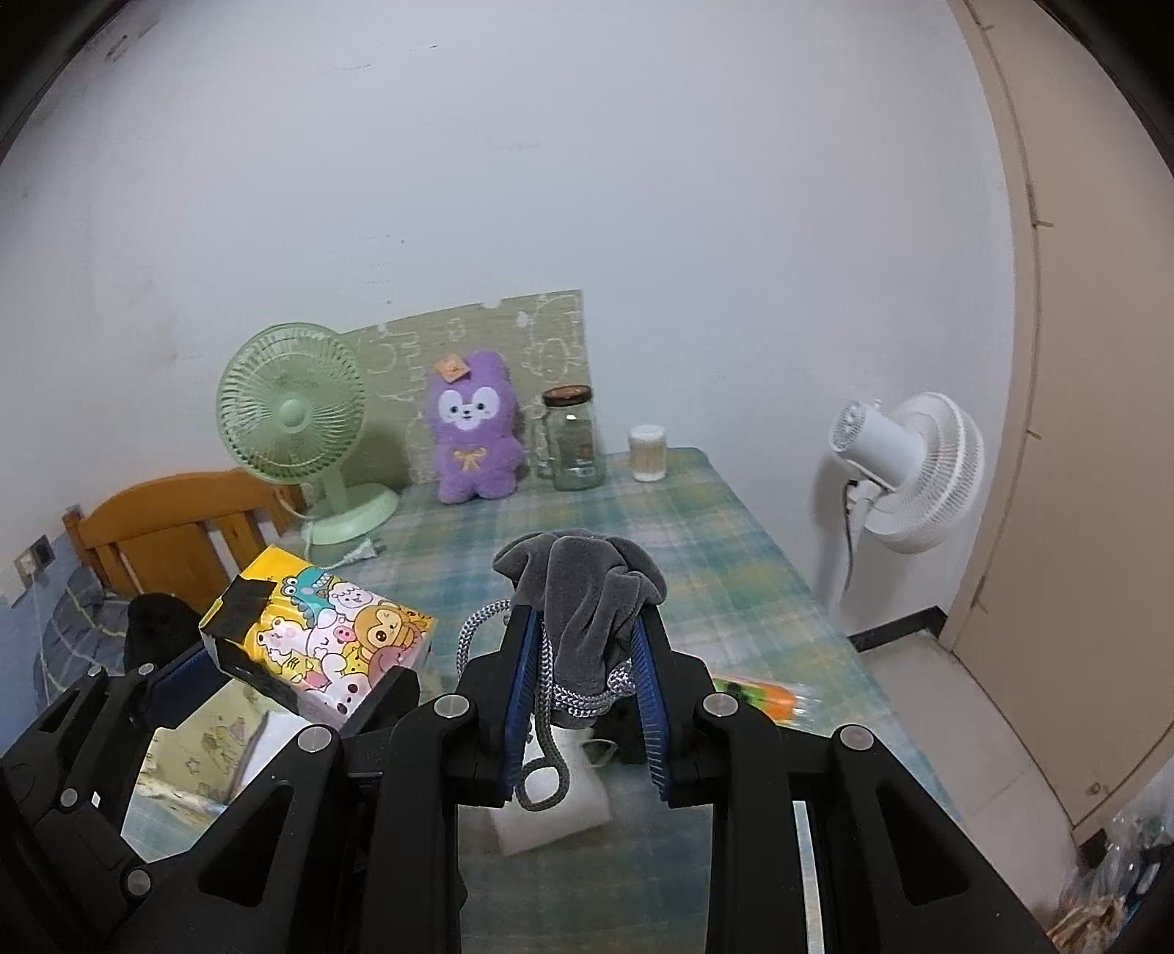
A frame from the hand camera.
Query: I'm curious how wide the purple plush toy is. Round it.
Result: 5 inches
